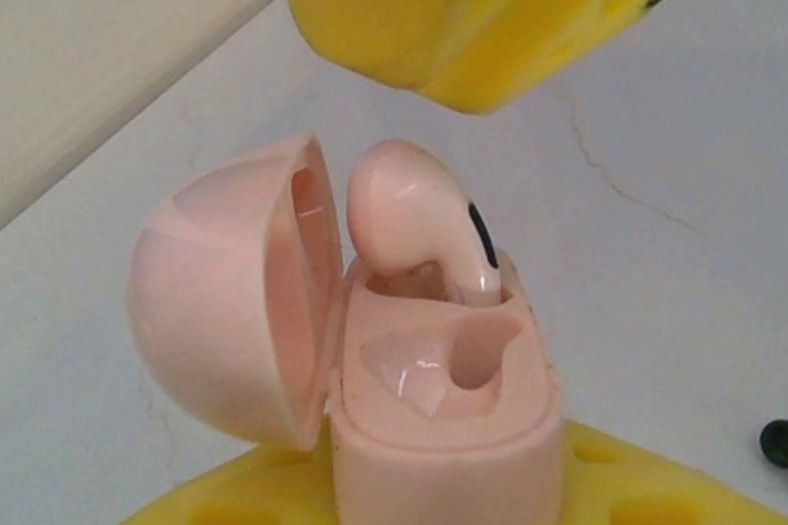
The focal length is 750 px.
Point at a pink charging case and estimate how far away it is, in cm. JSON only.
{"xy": [254, 331], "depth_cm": 5.8}
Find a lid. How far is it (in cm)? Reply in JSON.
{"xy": [236, 259], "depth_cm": 6.0}
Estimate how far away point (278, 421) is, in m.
0.064
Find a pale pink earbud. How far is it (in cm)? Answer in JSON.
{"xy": [413, 217], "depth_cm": 7.9}
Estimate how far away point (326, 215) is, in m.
0.085
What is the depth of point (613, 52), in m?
0.508
